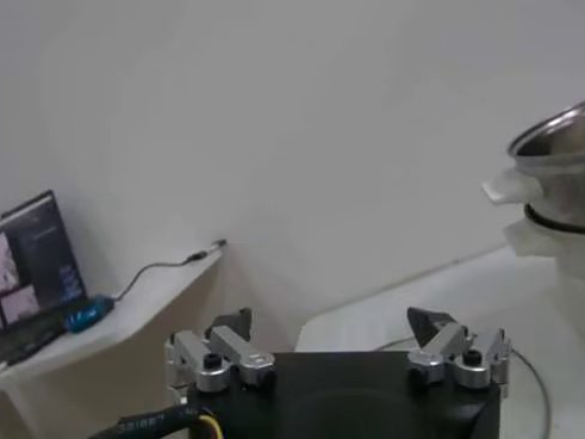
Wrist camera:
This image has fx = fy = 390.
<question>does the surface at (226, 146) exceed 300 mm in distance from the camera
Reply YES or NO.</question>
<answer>YES</answer>
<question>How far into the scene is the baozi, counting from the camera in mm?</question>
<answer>I don't see the baozi anywhere in the frame.</answer>
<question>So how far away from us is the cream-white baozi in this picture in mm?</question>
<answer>I can't answer that: there isn't a cream-white baozi in the photo.</answer>
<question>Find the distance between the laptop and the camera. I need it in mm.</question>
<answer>867 mm</answer>
